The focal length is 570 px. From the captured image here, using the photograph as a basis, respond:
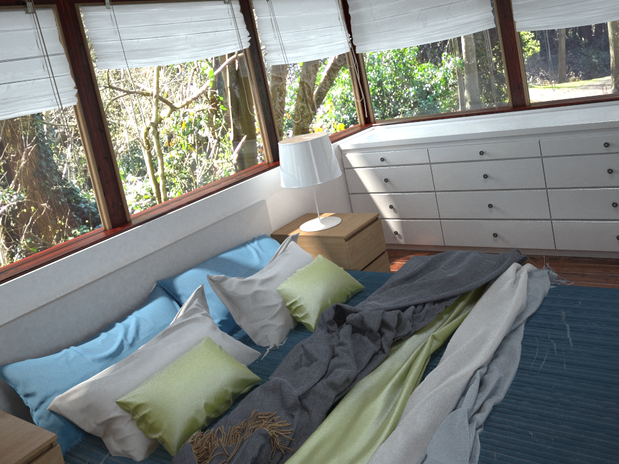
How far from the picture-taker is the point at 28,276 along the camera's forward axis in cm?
260

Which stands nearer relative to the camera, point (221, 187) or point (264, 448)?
point (264, 448)

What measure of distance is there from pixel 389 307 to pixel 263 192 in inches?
60.0

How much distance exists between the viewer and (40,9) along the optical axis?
2641mm

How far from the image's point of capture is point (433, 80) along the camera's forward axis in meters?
4.58

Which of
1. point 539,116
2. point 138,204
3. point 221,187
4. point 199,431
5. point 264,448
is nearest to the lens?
point 264,448

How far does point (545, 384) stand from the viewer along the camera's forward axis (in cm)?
212

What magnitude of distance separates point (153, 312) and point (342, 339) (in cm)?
99

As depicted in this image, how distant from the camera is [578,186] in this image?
355 cm

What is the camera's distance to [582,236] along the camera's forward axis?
12.0ft

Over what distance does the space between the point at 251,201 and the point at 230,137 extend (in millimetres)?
450

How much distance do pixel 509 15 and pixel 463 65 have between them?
0.52 metres

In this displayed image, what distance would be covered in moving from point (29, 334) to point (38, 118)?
39.1 inches

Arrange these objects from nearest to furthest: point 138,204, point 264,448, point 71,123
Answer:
point 264,448, point 71,123, point 138,204

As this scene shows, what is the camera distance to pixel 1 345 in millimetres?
2494

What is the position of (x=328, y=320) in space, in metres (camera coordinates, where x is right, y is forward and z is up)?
(0.08, 2.54, -0.37)

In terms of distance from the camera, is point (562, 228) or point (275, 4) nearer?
point (562, 228)

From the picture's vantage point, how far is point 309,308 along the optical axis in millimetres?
2877

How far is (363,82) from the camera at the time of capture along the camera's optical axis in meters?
4.96

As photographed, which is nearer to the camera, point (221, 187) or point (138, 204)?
point (138, 204)

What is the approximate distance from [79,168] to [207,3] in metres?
1.38

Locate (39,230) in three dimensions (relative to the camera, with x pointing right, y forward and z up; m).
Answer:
(-1.29, 2.76, 0.01)

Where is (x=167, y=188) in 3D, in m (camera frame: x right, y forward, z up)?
(-0.83, 3.35, 0.25)
